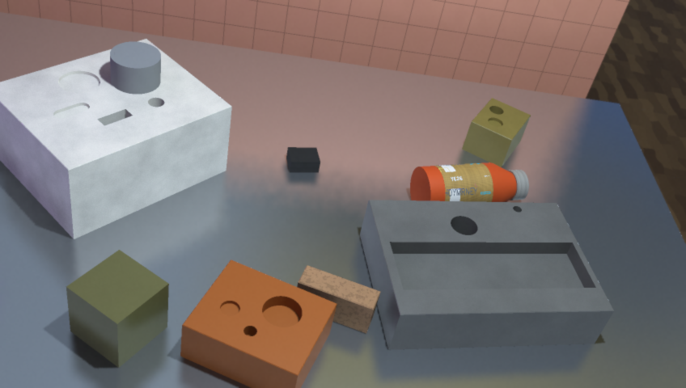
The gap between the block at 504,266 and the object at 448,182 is 1.1cm.
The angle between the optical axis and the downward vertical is 50 deg.
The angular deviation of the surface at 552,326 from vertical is 0 deg.
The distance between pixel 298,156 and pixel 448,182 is 15.0cm.
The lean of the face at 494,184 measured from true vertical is 47 deg.
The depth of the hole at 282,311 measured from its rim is 1.1cm.
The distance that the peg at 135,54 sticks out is 2.7cm.
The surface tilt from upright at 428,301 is 90 deg.
